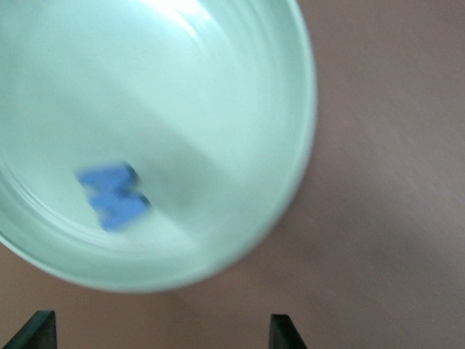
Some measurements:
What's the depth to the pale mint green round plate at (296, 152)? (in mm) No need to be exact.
About 170 millimeters.

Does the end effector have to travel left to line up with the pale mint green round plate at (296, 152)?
Nope.

